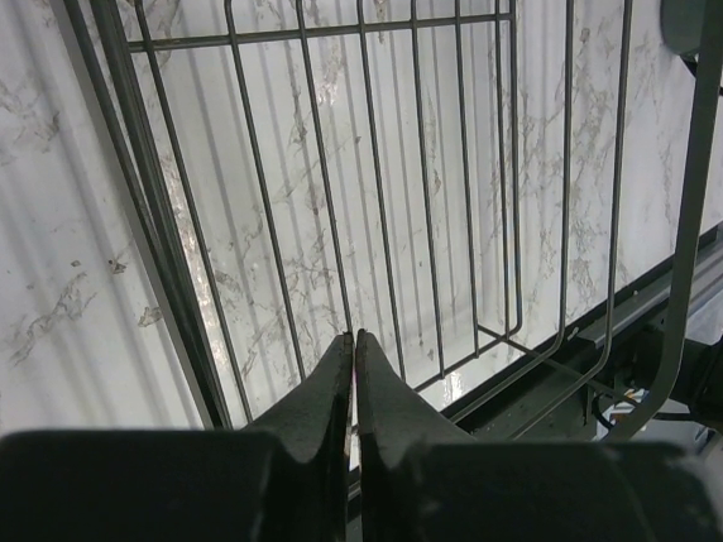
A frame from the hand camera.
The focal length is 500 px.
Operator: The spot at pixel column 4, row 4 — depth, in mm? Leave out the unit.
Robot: 156
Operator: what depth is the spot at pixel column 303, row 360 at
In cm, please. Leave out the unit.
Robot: 25.9
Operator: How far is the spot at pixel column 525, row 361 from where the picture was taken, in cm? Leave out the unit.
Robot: 39.8
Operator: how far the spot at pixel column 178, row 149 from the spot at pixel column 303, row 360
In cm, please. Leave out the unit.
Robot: 12.2
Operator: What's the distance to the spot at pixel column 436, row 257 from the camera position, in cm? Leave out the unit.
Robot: 30.4
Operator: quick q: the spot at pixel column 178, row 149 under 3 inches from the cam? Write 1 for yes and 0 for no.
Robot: 0
